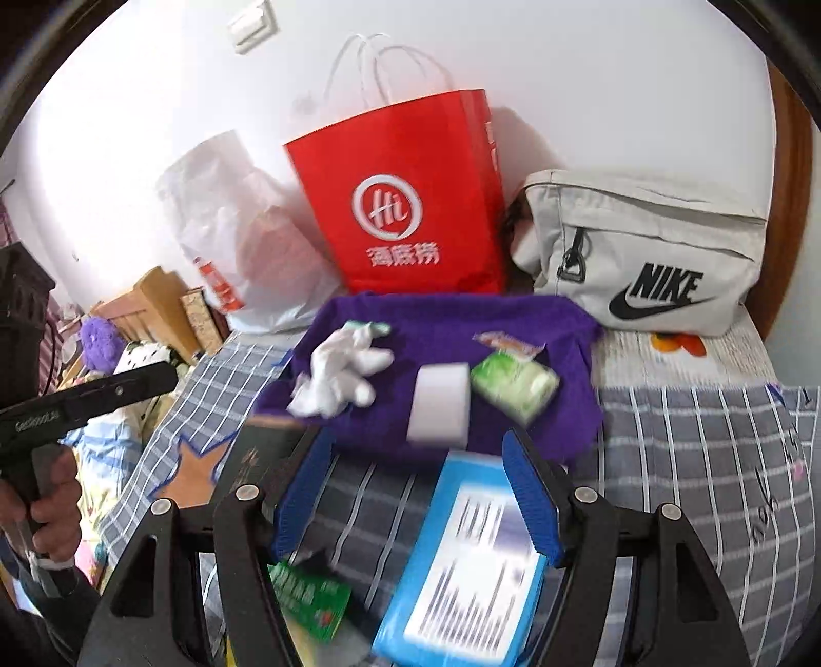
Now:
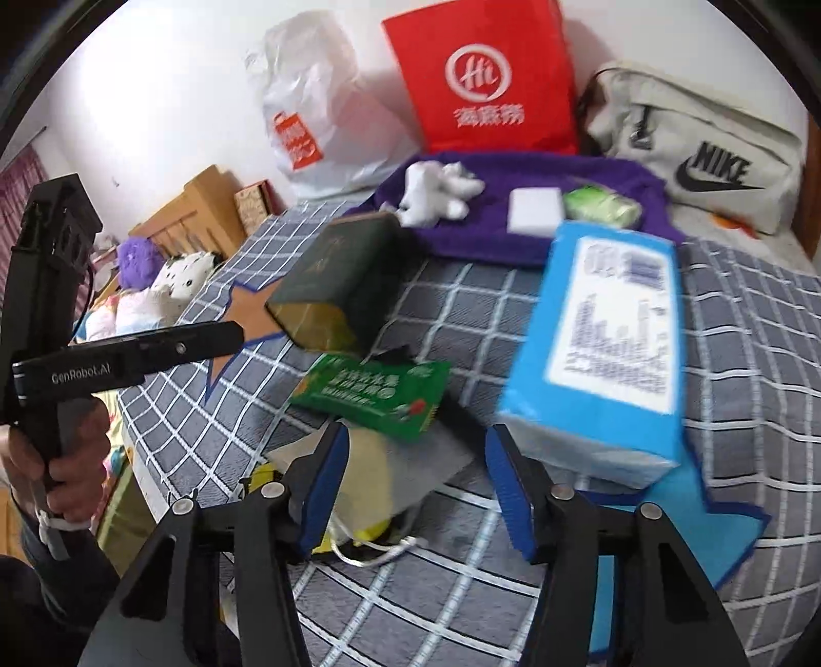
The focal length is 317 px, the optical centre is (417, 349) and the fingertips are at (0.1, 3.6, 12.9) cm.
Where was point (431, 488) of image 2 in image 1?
out of view
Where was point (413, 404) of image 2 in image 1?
[326, 614]
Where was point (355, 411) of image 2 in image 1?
[287, 608]
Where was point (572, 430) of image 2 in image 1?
out of view
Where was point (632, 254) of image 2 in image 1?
[505, 508]
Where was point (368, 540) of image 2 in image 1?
out of view
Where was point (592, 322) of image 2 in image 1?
[448, 590]
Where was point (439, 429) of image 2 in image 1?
[348, 627]
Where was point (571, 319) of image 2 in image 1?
[433, 585]
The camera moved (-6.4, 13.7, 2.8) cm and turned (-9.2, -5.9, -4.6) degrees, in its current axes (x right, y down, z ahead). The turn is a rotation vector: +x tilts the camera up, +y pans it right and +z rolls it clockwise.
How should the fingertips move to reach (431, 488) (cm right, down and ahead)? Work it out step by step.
Match in image 1: out of view, so can't triangulate
Depth ≈ 15.4 cm
Right of the camera ≈ 0.8 cm
Down from the camera ≈ 7.2 cm
From the fingertips = (right, down, depth) − fingertips = (0.8, 7.2, 15.4) − (0.1, 3.6, 12.9) = (0.7, 3.6, 2.5) cm
Between the fingers? no
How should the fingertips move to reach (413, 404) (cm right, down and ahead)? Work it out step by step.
Match in image 1: (326, 614)
Lens distortion: too large to triangulate
Depth ≈ 18.2 cm
Right of the camera = (x − centre x) × depth ÷ focal length = (413 − 417) × 18.2 ÷ 317 = -0.2 cm
Down from the camera = (y − centre y) × depth ÷ focal length = (404 − 349) × 18.2 ÷ 317 = 3.2 cm
From the fingertips = (right, down, depth) − fingertips = (-0.2, 3.2, 18.2) − (0.1, 3.6, 12.9) = (-0.3, -0.4, 5.3) cm
Between the fingers? no
